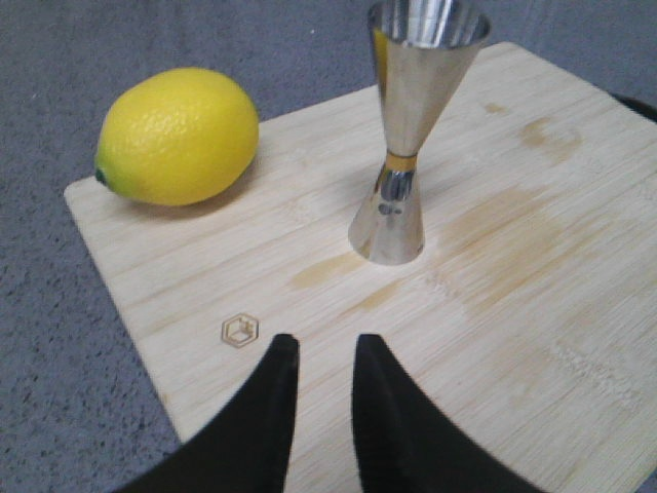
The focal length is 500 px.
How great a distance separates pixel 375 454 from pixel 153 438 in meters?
0.15

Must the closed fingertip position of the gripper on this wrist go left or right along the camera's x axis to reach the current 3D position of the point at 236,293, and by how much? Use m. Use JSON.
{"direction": "left", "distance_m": 0.043}

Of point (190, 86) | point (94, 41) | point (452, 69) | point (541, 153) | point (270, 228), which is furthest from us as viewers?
point (94, 41)

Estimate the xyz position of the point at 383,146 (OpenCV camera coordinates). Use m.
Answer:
(0.036, -0.052, 0.332)

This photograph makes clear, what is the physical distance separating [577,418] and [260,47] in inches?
15.20

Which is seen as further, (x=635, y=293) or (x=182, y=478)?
(x=635, y=293)

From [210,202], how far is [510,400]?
179 mm

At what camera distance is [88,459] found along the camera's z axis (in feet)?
0.66

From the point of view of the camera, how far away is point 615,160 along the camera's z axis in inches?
13.08

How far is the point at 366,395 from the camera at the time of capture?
0.10 meters

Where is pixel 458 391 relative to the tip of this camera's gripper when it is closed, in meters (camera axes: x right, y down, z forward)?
(0.054, 0.035, 0.094)

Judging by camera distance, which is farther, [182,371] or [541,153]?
[541,153]

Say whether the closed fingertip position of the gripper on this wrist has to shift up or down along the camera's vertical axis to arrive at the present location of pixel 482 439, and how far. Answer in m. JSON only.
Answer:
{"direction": "down", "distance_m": 0.049}

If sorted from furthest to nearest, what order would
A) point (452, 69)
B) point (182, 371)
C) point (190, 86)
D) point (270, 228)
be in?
1. point (270, 228)
2. point (190, 86)
3. point (182, 371)
4. point (452, 69)

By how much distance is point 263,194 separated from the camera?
29.0 cm

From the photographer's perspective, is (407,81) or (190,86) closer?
(407,81)

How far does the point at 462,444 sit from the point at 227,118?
0.21 meters

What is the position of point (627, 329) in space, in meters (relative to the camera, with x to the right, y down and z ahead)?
(0.139, 0.048, 0.237)

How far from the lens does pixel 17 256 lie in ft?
0.89

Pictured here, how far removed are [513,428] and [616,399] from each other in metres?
0.05

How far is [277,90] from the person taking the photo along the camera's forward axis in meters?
0.41

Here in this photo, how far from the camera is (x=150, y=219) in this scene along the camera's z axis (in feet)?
0.89

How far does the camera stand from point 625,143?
0.35 metres

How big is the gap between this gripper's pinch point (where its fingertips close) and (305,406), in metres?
0.09

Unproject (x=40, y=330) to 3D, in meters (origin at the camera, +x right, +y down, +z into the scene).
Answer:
(-0.136, 0.049, 0.241)

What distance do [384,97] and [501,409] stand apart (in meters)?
0.13

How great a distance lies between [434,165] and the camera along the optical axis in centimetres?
32.0
